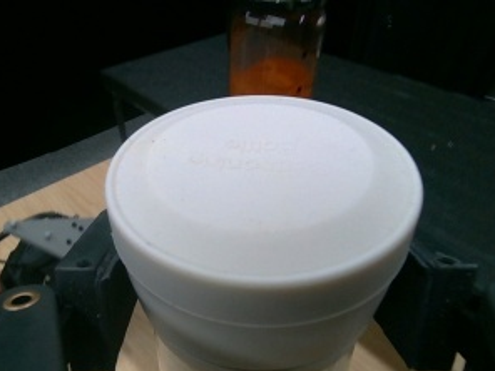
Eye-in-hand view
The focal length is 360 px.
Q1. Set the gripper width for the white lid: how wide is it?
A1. 52 mm

